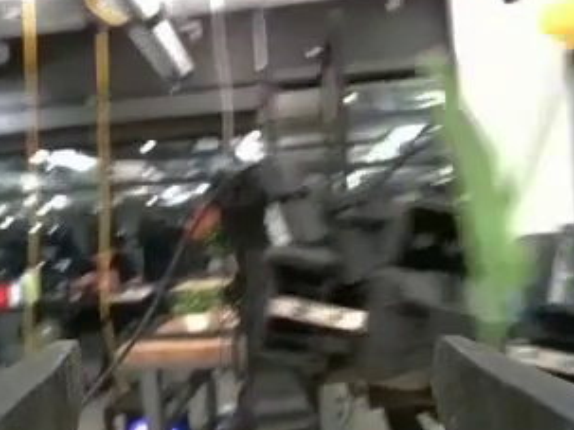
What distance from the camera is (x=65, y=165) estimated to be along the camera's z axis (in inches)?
184.83

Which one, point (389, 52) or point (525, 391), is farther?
point (389, 52)

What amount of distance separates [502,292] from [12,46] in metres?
5.223

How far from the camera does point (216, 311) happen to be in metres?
2.218

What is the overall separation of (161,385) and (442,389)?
207.0cm

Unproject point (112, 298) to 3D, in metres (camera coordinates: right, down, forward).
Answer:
(-1.236, 0.589, 4.192)

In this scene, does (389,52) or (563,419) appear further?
(389,52)

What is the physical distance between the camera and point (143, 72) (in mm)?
4798

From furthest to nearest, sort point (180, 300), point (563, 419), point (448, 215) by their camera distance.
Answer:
point (180, 300) > point (448, 215) > point (563, 419)

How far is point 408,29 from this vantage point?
4.922 metres

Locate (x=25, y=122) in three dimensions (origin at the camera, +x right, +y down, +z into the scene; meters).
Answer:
(-2.078, -0.739, 4.699)

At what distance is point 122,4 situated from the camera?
10.969 feet

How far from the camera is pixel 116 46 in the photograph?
4.797 m

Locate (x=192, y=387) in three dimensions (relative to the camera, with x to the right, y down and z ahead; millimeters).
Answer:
(-459, 830, 2871)

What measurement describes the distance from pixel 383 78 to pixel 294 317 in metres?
4.807

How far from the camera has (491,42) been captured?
15.131 ft

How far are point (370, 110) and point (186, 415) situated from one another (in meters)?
3.039

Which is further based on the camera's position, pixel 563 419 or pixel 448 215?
pixel 448 215

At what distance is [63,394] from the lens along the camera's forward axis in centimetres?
9.1

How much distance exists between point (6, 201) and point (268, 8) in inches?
100.91

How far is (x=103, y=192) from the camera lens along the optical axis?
468.5cm

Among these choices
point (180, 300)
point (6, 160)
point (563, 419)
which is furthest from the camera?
point (6, 160)

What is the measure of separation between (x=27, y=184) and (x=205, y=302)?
120.04 inches
